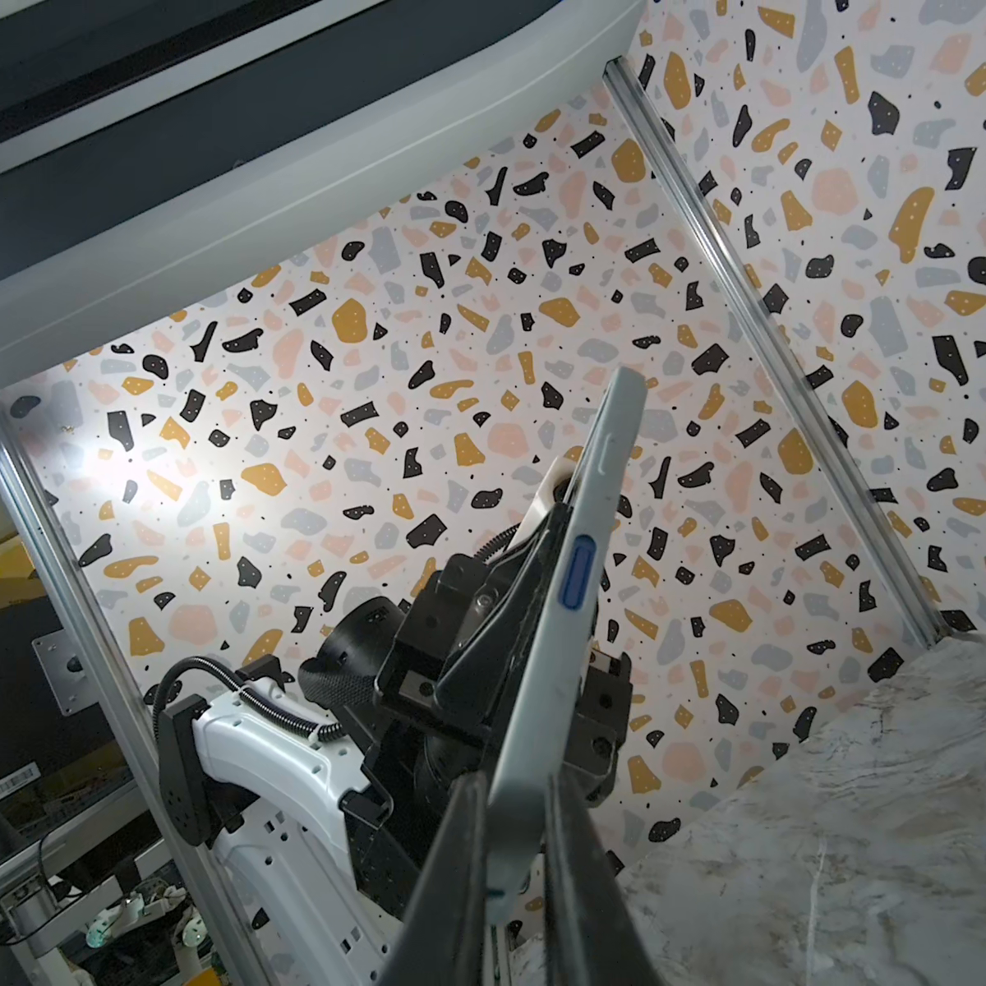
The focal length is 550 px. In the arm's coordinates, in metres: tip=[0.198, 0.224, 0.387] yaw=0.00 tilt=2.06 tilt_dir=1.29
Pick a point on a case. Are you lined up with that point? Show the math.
Case: at (560, 648)
Spot straight below the gripper: below the picture
Offset right in the picture ≈ 0.018 m
Offset up in the picture ≈ 0.015 m
Picture right, in the arm's axes = (cos(yaw), sin(yaw)) = (cos(0.00), sin(0.00)) = (1.000, 0.000)
Picture up, in the arm's axes = (-sin(yaw), cos(yaw)) = (0.000, 1.000)
Move = offset right * picture right + offset up * picture up = 0.018 * (1.000, 0.000) + 0.015 * (0.000, 1.000) = (0.018, 0.015) m
Target = tip + move = (0.198, 0.224) + (0.018, 0.015) = (0.216, 0.239) m
Length of the move = sqrt(0.018^2 + 0.015^2) = 0.023 m
Lined up (within 0.02 m)? 0.023 >= 0.02, so no
